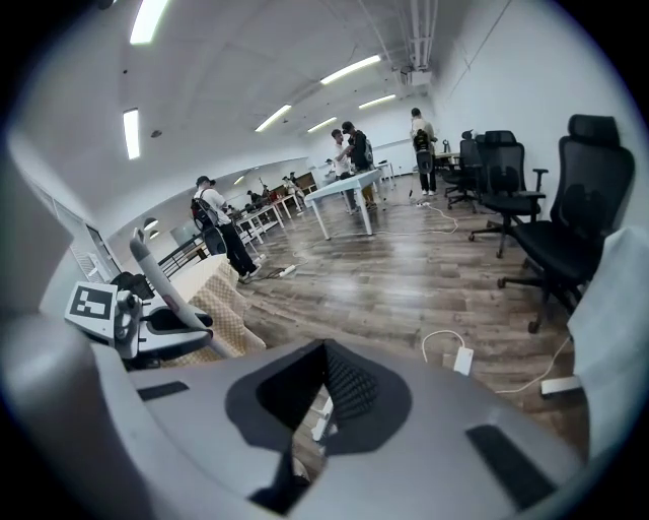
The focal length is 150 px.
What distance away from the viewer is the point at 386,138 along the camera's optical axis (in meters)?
4.414

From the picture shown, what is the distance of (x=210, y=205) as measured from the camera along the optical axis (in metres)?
1.621

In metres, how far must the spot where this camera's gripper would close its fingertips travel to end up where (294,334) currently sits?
1.139

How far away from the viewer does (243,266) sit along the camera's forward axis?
2193mm

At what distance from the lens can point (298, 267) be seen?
197.0cm

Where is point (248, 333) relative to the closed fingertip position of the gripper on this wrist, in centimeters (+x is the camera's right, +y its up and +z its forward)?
(-37.7, -29.5, 57.4)

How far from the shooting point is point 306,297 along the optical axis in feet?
4.695

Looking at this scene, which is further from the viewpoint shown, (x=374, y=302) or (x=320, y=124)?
(x=320, y=124)

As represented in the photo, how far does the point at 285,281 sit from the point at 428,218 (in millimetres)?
2081

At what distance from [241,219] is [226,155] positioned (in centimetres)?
201.1

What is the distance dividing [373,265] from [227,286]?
1235 mm

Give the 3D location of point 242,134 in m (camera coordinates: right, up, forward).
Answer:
(-2.481, 3.891, 3.426)

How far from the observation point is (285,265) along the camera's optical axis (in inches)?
85.36

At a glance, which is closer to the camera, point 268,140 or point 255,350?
point 255,350

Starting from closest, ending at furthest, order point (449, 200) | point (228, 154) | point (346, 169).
point (449, 200)
point (346, 169)
point (228, 154)

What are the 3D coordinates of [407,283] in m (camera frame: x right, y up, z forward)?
(0.643, -0.155, 1.115)

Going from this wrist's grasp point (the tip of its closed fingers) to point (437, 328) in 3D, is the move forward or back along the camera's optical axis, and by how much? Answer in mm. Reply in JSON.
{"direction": "forward", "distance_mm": 638}

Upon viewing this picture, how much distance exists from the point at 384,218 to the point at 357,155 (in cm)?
122.3

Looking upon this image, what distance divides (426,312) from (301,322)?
3.030 ft

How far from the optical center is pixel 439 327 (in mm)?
742

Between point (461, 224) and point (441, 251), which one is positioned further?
point (461, 224)

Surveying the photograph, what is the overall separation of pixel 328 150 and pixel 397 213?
483.1 cm

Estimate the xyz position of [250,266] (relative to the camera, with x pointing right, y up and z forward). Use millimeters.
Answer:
(-1182, -38, 2275)

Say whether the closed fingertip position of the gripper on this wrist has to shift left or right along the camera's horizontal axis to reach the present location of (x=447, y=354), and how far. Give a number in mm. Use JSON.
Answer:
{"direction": "right", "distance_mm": 649}

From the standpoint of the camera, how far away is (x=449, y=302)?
83.4 centimetres

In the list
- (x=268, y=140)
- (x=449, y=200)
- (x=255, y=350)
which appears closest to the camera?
(x=255, y=350)

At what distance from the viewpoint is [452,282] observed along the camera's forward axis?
93.5 cm
